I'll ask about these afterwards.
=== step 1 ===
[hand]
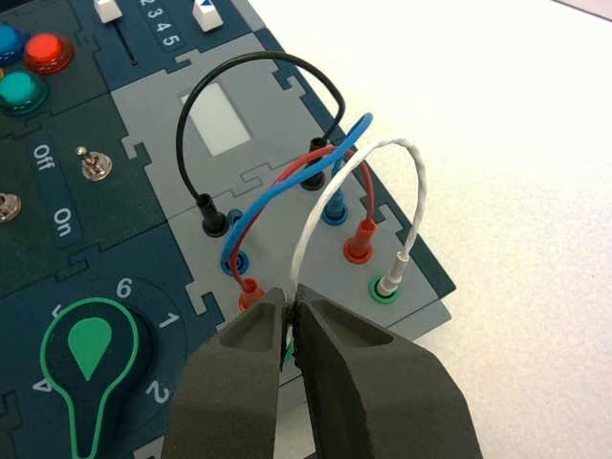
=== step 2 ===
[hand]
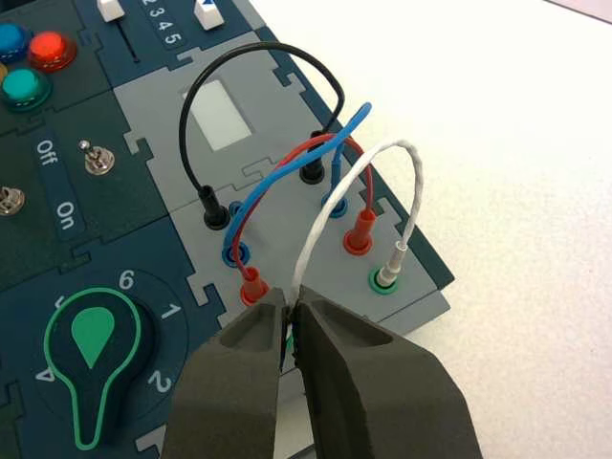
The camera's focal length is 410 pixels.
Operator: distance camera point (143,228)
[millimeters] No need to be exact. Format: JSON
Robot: {"value_mm": 204}
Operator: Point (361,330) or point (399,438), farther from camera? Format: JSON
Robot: {"value": "point (361,330)"}
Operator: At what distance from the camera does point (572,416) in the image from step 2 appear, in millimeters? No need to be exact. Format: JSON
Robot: {"value_mm": 261}
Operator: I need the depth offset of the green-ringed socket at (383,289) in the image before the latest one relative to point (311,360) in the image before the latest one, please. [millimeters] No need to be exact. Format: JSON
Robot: {"value_mm": 78}
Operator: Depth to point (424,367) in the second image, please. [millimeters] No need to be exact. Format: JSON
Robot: {"value_mm": 82}
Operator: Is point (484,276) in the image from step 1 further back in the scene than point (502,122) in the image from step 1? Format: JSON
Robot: {"value": false}
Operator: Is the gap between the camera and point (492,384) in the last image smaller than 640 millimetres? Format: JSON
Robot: {"value": true}
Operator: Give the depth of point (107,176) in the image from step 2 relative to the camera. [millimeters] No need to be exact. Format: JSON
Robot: {"value_mm": 216}
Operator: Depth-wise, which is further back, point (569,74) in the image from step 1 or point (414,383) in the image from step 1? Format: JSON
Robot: {"value": "point (569,74) in the image from step 1"}
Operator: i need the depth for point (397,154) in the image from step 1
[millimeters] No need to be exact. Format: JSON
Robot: {"value_mm": 330}
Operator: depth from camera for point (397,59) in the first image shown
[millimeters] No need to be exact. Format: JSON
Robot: {"value_mm": 368}
